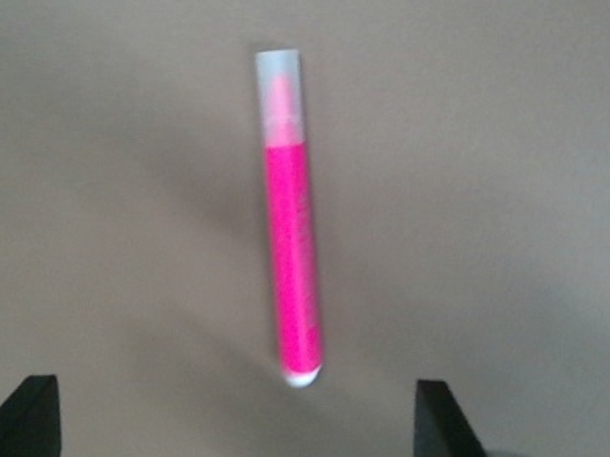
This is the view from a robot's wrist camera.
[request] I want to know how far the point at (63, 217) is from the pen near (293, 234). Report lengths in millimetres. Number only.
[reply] 95
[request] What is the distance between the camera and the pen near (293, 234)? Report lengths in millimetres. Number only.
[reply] 234
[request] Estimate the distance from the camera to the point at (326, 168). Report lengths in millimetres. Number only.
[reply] 236
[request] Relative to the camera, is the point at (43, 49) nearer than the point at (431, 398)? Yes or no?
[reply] no
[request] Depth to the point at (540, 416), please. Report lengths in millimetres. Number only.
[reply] 260
